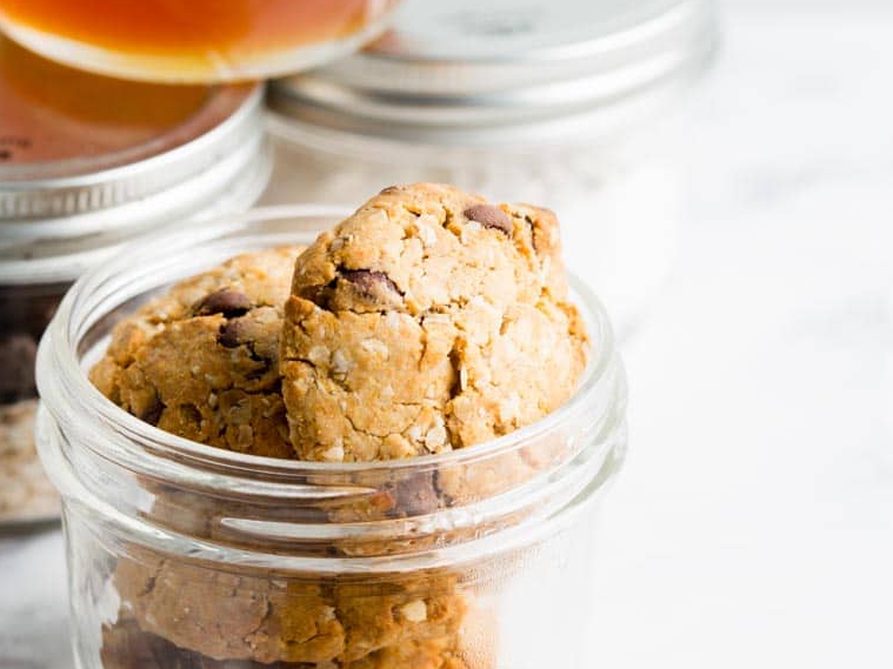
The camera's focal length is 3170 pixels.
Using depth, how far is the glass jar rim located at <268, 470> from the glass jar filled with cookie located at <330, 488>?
approximately 0.9 cm
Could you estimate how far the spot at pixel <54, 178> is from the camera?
approximately 53.8 cm
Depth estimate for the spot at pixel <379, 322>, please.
approximately 44.4 cm
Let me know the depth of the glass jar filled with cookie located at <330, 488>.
approximately 45.0 cm
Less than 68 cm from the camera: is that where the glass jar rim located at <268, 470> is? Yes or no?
yes
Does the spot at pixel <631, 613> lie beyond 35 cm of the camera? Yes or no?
yes
